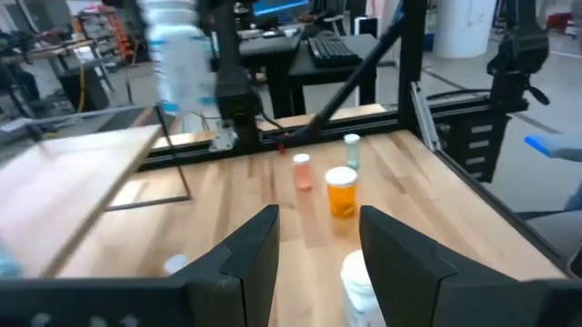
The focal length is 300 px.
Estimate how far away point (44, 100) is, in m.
3.36
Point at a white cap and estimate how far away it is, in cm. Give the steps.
Location: (340, 175)
Edge pixels: (325, 176), (356, 176)
Size in pixels = 356 - 325 = 31 px
True size ≈ 4.5 cm
Depth = focal length × true size / size in pixels = 300 × 4.5 / 31 = 43.5 cm
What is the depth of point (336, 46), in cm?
106.9
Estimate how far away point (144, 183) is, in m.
0.60
